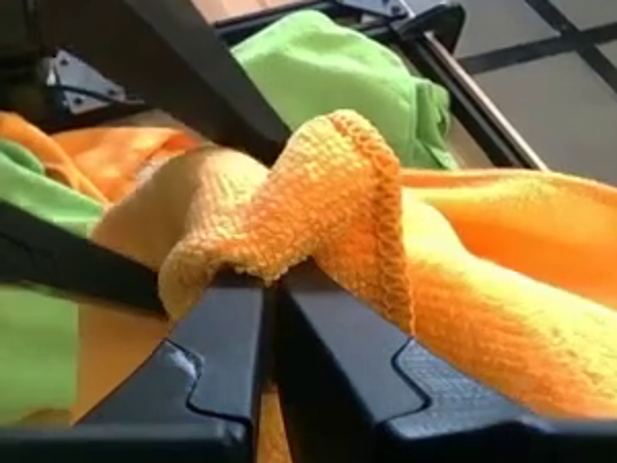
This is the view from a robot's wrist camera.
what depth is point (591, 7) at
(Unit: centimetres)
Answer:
About 221.2 centimetres.
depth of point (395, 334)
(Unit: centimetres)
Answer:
That's 8.0 centimetres.
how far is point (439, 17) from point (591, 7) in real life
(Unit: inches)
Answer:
Roughly 70.3 inches in a straight line.
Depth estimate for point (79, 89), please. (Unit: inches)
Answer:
Approximately 23.0 inches.
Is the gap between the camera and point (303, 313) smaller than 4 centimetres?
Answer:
No.
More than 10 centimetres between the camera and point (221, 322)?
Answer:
No.
